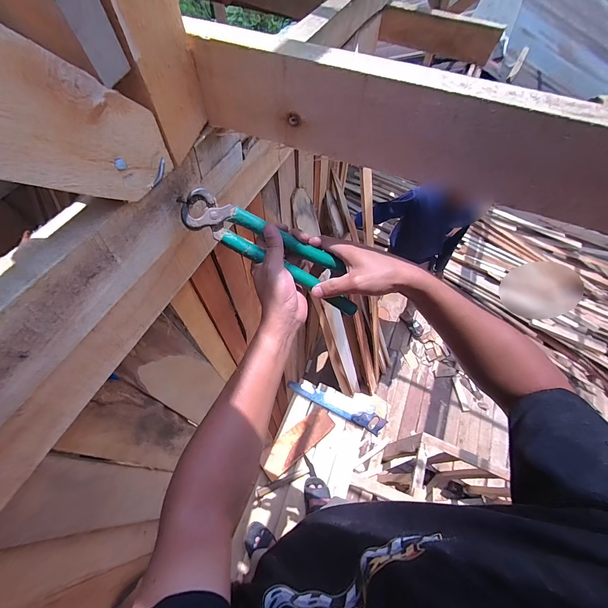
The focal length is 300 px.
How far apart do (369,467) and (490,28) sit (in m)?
2.270

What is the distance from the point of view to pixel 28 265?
24.4 centimetres

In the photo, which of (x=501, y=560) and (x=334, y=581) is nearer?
(x=501, y=560)

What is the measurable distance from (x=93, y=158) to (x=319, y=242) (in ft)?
0.787

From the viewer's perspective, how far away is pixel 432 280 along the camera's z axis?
1.132ft

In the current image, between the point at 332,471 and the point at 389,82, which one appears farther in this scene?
the point at 332,471

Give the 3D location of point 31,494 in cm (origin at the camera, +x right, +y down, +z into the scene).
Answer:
(-31.6, 22.1, 34.3)

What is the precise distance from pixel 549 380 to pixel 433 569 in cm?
24.2

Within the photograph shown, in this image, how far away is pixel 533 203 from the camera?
28.1cm

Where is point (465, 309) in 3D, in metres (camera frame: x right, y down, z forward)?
(0.186, 0.006, 0.341)

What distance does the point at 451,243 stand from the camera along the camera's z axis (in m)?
1.780

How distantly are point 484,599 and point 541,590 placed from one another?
0.038 meters

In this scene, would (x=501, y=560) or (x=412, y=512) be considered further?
(x=412, y=512)

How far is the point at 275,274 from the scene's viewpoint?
346 millimetres

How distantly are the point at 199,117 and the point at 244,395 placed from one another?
320 millimetres

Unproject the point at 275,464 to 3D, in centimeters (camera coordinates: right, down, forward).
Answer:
(-12.2, 68.8, 126.7)

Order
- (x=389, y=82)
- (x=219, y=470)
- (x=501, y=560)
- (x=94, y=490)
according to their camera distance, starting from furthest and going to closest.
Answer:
(x=94, y=490) > (x=219, y=470) > (x=389, y=82) > (x=501, y=560)

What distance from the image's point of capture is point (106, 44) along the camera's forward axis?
21.8cm

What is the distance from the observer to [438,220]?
1.616 m

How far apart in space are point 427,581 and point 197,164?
45.3 cm

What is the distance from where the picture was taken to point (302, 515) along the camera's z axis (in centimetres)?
121.0

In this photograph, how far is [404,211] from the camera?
1.658 m

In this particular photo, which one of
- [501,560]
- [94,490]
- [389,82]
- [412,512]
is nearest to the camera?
[501,560]
